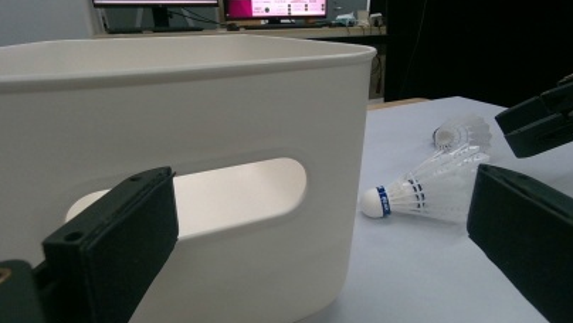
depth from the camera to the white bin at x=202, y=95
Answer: 10.0 cm, roughly.
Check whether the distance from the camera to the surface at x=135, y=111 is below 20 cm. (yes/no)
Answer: Yes
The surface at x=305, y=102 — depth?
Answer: 11.8 cm, roughly.
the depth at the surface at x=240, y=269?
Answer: Approximately 13.7 cm.
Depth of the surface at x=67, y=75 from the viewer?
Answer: 8.4 cm, roughly.
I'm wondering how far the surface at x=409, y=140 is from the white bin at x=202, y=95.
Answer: Estimated: 39.4 cm.
